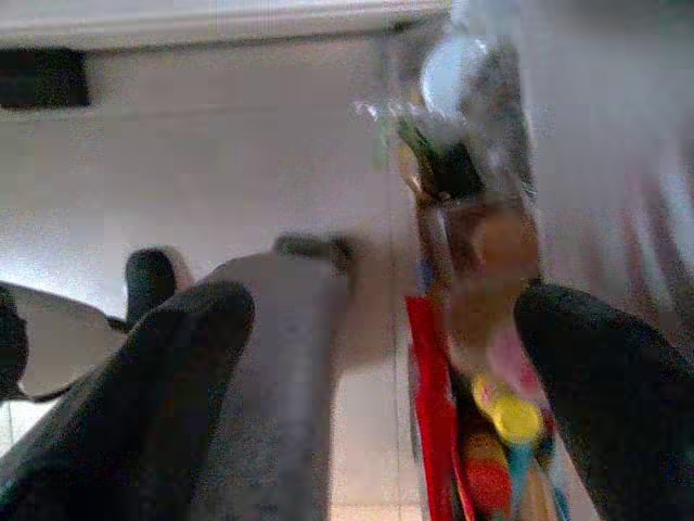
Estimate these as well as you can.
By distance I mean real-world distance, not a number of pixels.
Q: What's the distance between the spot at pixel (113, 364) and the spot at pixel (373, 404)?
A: The distance separating the spot at pixel (113, 364) and the spot at pixel (373, 404) is roughly 623 millimetres.
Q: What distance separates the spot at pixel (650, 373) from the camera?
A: The spot at pixel (650, 373) sits 65 millimetres from the camera.
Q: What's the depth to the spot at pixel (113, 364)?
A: The z-distance from the camera to the spot at pixel (113, 364) is 65 millimetres.
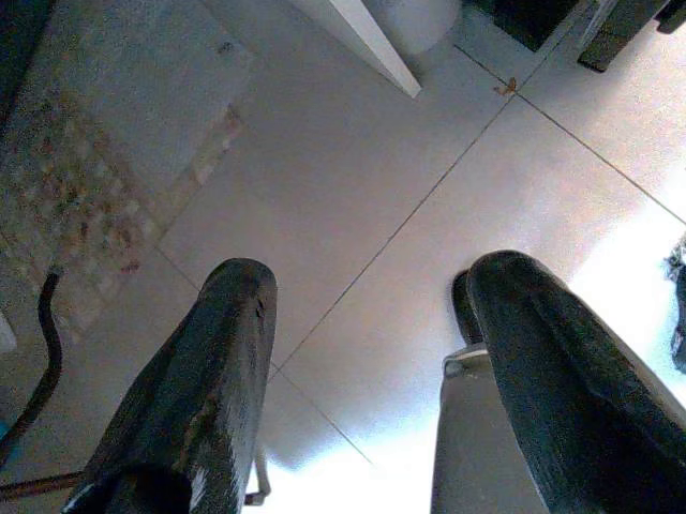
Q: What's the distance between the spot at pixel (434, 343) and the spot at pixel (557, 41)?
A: The distance separating the spot at pixel (434, 343) and the spot at pixel (557, 41) is roughly 443 millimetres.
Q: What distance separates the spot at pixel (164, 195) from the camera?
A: The spot at pixel (164, 195) sits 787 millimetres from the camera.
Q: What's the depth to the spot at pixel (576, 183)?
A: The z-distance from the camera to the spot at pixel (576, 183) is 574 millimetres.
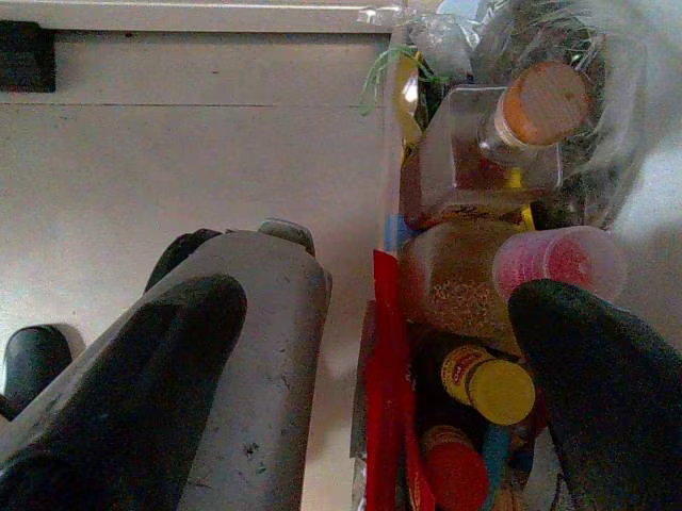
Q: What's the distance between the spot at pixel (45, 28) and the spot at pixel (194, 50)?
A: The distance separating the spot at pixel (45, 28) and the spot at pixel (194, 50) is roughly 179 millimetres.
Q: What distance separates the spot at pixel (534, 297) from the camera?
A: The spot at pixel (534, 297) sits 94 millimetres from the camera.
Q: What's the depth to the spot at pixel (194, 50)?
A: The z-distance from the camera to the spot at pixel (194, 50) is 547 millimetres.
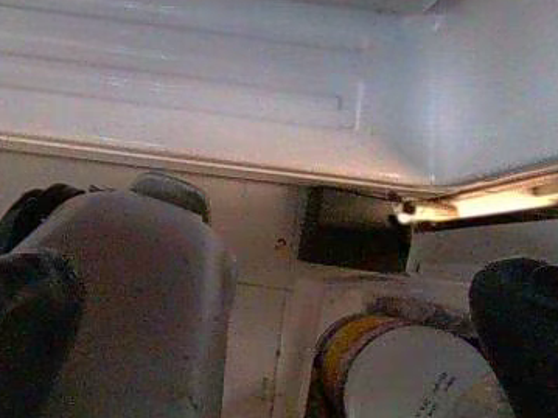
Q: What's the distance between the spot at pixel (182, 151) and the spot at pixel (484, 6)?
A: The distance separating the spot at pixel (182, 151) and the spot at pixel (484, 6) is roughly 205 millimetres.
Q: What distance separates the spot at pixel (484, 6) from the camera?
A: The spot at pixel (484, 6) sits 382 millimetres from the camera.
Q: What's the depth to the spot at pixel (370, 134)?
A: The z-distance from the camera to the spot at pixel (370, 134) is 424 millimetres.
